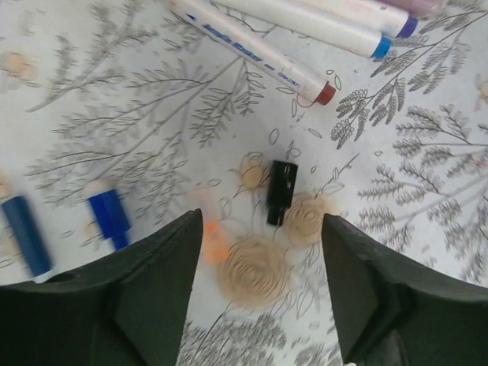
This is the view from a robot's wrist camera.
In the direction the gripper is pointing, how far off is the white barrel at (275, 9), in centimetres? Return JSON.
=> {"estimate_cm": 8.7}
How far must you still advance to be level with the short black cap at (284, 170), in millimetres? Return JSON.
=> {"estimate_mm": 32}
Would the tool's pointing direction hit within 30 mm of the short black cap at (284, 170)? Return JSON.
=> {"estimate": true}
